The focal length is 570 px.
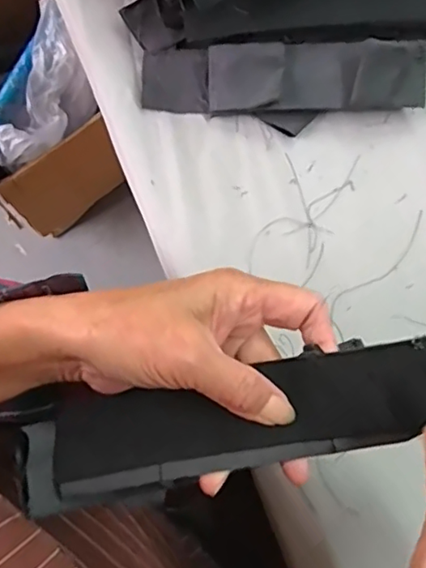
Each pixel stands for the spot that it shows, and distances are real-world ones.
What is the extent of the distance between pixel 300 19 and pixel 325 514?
12.58 inches

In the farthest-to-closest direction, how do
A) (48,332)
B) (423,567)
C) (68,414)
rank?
(68,414), (48,332), (423,567)

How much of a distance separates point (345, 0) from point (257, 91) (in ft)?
0.287

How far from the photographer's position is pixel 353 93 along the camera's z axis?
37.7 centimetres

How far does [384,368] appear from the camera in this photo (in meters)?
0.253

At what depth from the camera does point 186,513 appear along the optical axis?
403mm

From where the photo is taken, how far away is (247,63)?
1.267ft

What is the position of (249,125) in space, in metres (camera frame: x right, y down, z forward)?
(0.027, -0.115, 0.401)

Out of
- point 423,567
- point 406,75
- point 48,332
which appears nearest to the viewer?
point 423,567

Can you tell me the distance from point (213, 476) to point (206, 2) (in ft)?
0.945

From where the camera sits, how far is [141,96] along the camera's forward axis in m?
0.409

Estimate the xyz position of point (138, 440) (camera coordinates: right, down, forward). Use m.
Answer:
(-0.035, 0.073, 0.277)

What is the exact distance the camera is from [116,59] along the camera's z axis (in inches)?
16.63

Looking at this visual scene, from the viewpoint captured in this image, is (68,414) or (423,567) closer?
(423,567)

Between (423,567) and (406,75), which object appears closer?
(423,567)

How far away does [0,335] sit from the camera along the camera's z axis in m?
0.269

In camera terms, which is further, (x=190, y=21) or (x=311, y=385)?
(x=190, y=21)

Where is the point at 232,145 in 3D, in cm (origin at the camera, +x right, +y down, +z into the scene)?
(1.5, -10.0, 40.1)

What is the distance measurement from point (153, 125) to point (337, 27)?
146 millimetres

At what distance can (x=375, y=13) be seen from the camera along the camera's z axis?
1.231 ft

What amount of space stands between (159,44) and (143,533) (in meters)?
0.330

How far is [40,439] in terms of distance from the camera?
11.29 inches

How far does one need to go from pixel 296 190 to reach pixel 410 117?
3.93 inches
